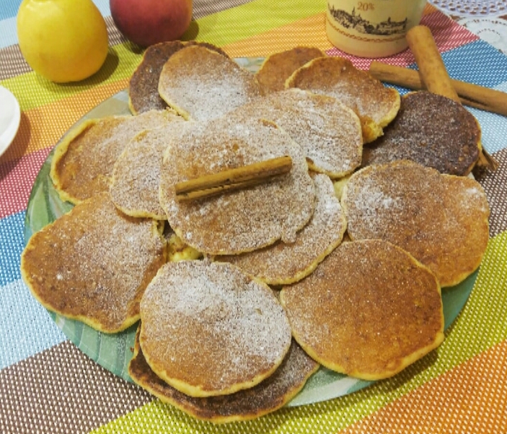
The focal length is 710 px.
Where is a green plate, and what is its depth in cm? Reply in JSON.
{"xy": [125, 339], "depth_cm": 42.0}
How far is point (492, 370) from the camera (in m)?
0.432
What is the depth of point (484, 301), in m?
0.458
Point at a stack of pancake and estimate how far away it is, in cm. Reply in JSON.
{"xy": [259, 240], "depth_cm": 43.2}
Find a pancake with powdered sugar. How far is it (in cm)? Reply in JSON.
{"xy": [211, 328], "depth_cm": 40.3}
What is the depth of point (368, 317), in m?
0.411
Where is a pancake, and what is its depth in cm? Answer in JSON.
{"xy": [236, 400], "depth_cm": 39.5}
